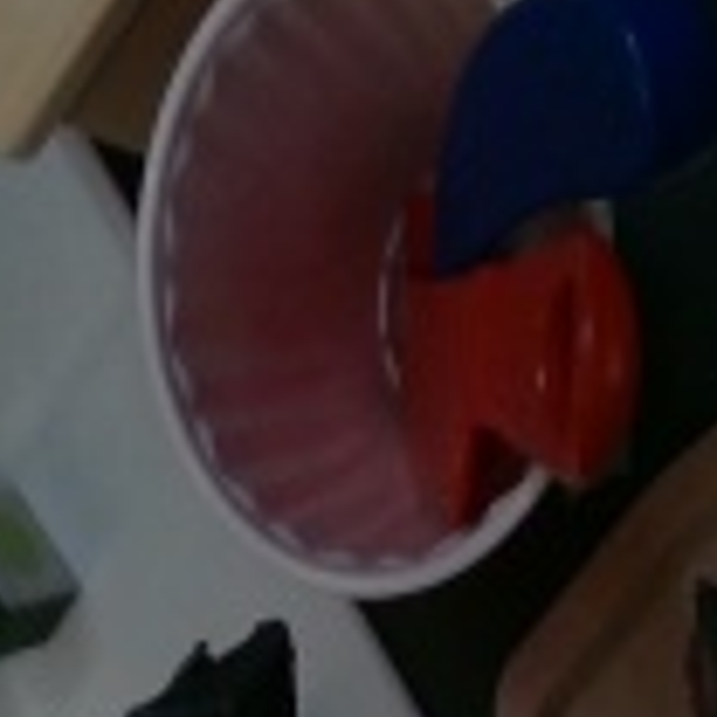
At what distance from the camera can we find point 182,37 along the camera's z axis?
0.270 metres

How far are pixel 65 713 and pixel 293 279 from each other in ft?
0.517

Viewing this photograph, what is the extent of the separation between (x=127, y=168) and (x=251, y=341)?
121 millimetres

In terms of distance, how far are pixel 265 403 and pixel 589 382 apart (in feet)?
0.437

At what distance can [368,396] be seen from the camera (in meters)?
0.295

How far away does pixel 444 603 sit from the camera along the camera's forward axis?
1.029 feet

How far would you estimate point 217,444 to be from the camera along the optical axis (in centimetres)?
23.2

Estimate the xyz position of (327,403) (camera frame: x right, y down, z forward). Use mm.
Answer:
(-8, 9, 275)

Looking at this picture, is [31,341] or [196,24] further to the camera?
[31,341]

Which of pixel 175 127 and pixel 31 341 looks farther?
pixel 31 341

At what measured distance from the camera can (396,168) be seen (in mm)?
286

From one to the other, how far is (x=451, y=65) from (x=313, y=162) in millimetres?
40

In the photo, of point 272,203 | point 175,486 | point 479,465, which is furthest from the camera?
point 175,486

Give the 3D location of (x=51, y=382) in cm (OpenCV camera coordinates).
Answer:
(-10.0, 0.7, 36.5)

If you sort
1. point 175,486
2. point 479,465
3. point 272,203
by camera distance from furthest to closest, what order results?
point 175,486 > point 272,203 > point 479,465

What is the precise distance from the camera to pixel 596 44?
0.493 feet

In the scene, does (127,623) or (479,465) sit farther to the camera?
(127,623)

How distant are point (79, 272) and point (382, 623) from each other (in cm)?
13.2

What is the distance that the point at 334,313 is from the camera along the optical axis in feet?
0.948

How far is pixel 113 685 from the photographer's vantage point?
0.352 metres

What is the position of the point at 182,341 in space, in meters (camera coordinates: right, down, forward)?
(-0.037, -0.002, 0.235)

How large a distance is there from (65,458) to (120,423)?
2.3cm

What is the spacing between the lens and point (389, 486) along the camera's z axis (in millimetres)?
268
